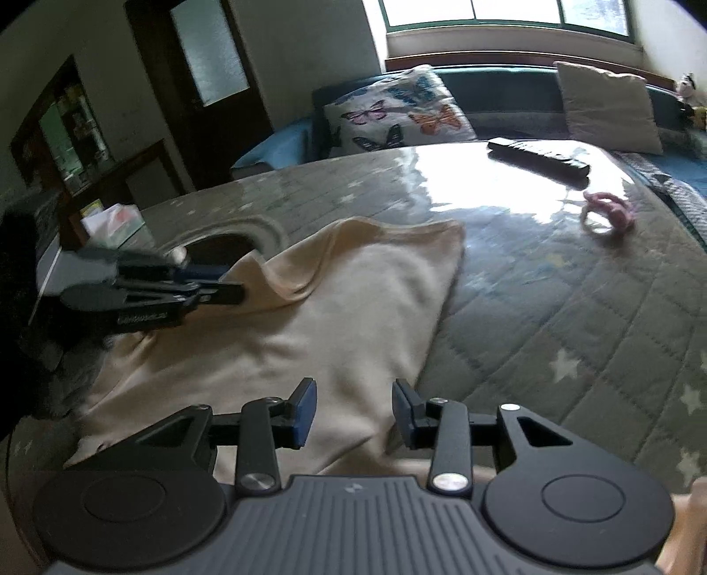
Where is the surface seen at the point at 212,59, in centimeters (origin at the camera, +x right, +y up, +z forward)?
(-112.7, 200.2, 191.3)

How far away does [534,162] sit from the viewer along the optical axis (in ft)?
1.215

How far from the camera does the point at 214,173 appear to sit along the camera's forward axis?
7.817ft

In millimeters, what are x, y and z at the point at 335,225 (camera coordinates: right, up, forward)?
(-15, 73, 286)

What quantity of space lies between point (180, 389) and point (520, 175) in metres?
0.437

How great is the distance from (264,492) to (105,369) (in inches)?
11.24

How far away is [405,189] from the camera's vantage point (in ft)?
1.268

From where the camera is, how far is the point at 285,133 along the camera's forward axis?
149.0cm

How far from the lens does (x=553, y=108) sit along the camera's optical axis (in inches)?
49.62

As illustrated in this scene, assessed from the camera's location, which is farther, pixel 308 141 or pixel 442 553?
pixel 308 141

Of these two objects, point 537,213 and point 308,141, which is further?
point 308,141

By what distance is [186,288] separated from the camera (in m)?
0.221

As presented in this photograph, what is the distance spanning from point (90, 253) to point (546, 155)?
52.9cm

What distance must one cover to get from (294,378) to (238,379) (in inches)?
1.78

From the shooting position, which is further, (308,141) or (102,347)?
(308,141)

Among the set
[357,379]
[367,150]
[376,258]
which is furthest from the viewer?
[367,150]

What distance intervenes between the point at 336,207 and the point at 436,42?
2.267 meters

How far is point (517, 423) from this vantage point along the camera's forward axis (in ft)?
0.248

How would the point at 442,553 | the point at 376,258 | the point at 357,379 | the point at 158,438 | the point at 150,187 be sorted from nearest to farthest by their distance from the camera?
1. the point at 442,553
2. the point at 158,438
3. the point at 357,379
4. the point at 376,258
5. the point at 150,187

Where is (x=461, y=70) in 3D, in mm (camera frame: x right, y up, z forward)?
(562, 1216, 1302)

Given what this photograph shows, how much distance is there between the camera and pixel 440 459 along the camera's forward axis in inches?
2.57

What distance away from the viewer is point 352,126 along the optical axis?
134.1 centimetres

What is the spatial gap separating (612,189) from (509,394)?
1.078 feet
